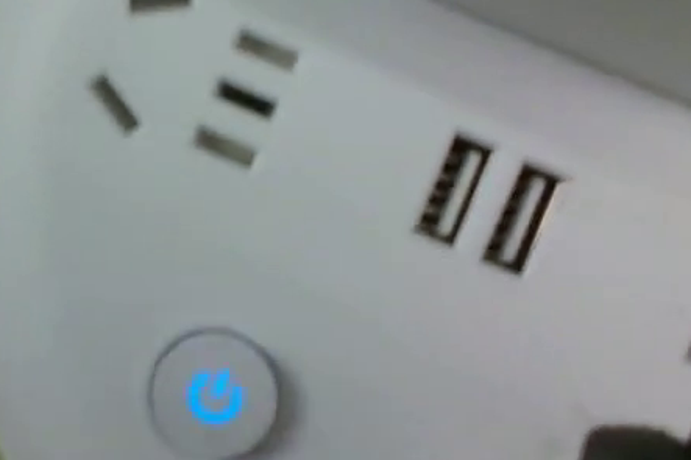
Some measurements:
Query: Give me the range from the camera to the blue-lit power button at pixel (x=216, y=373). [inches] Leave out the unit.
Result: 6.5
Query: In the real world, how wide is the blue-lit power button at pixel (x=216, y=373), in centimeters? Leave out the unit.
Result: 1.5
